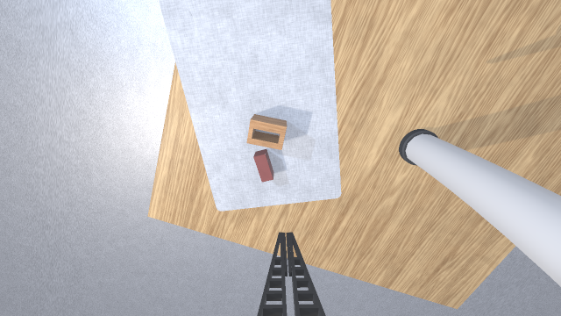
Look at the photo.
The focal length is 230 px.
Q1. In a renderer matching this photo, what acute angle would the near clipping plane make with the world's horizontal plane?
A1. 21 deg

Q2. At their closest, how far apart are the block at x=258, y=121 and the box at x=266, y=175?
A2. 2.7 centimetres

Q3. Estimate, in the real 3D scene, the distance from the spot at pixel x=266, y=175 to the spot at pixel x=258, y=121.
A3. 14.3 centimetres

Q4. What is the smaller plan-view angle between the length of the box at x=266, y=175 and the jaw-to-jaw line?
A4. 74 deg

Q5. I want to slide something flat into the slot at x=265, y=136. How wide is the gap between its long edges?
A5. 2.3 centimetres

